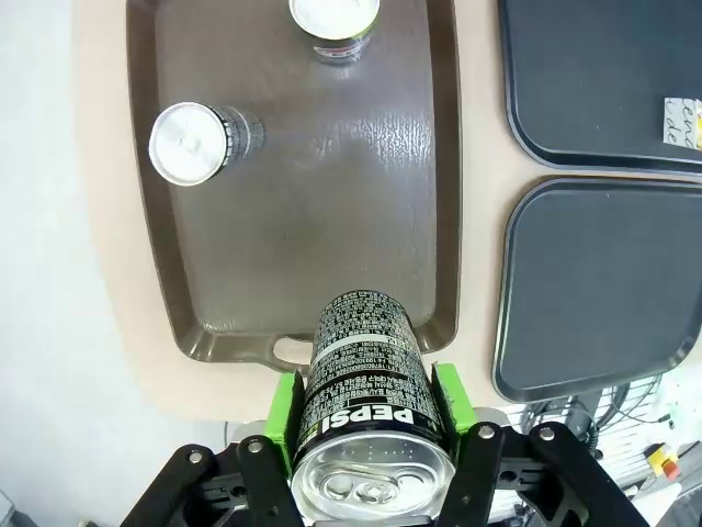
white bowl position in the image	Can't see any white bowl.
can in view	Yes.
